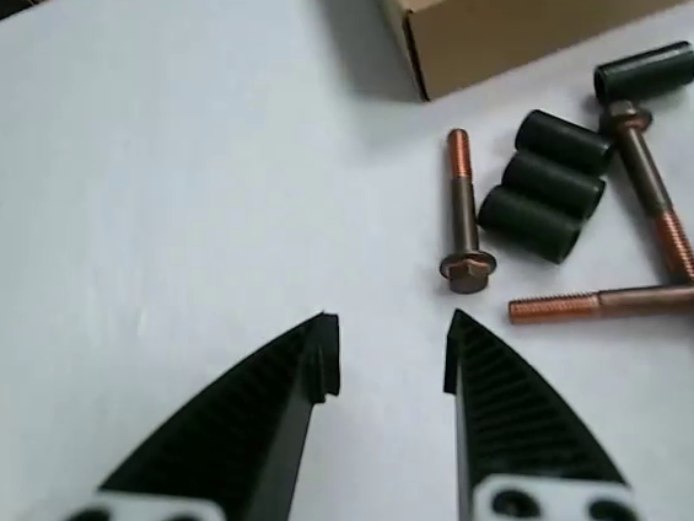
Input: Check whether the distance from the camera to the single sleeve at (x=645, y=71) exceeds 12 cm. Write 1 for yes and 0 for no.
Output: 1
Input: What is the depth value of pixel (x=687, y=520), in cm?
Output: 16.2 cm.
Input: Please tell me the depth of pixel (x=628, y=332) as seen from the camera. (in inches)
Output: 7.4 in.
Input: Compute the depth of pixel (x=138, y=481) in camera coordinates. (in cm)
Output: 8.3 cm.
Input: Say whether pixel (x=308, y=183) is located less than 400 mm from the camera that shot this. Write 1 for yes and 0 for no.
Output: 1
